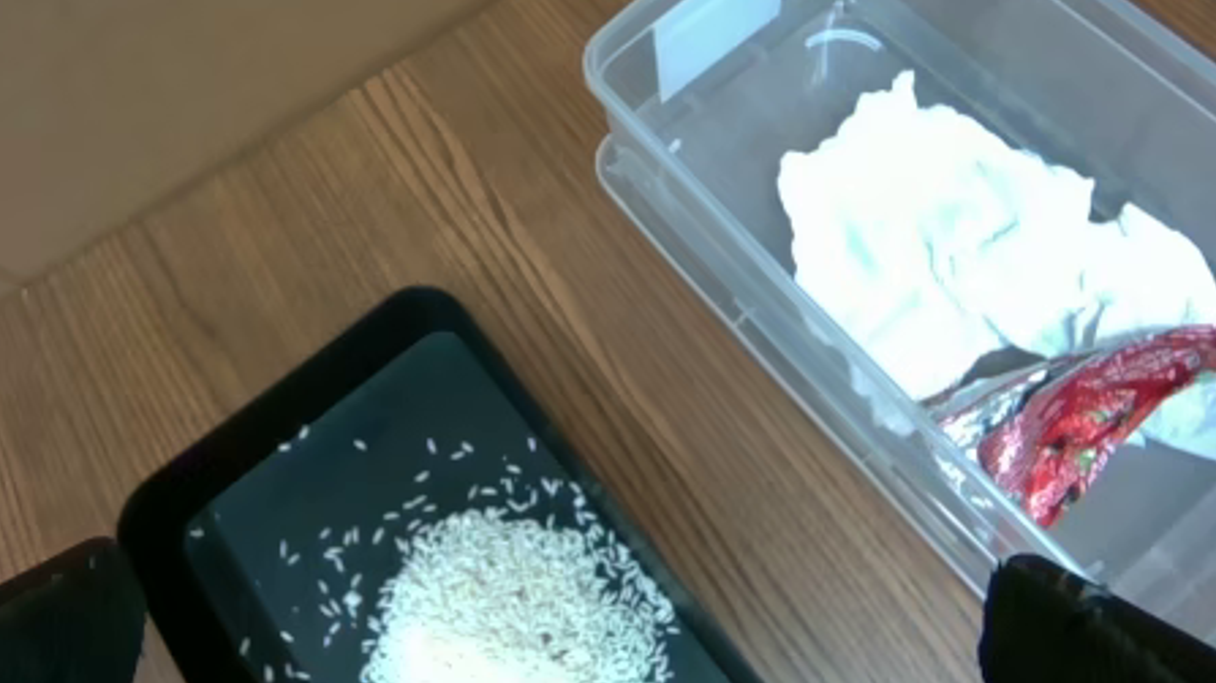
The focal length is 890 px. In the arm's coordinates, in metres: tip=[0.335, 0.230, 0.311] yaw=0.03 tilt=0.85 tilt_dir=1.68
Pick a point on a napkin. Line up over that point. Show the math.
Napkin: at (972, 248)
Where the gripper would land: (622, 627)
Gap right in the picture ≈ 0.166 m
Gap up in the picture ≈ 0.166 m
Picture right, in the arm's axes = (cos(yaw), sin(yaw)) = (cos(0.03), sin(0.03)) = (1.000, 0.030)
Picture up, in the arm's axes = (-sin(yaw), cos(yaw)) = (-0.030, 1.000)
Move = gap right × picture right + gap up × picture up = 0.166 × (1.000, 0.030) + 0.166 × (-0.030, 1.000) = (0.161, 0.171) m
New position = tip + move = (0.335, 0.230) + (0.161, 0.171) = (0.496, 0.401) m
Distance to move = √(0.161² + 0.171²) = 0.235 m
Lined up before moving (within 0.02 m)? 0.235 ≥ 0.02, so no
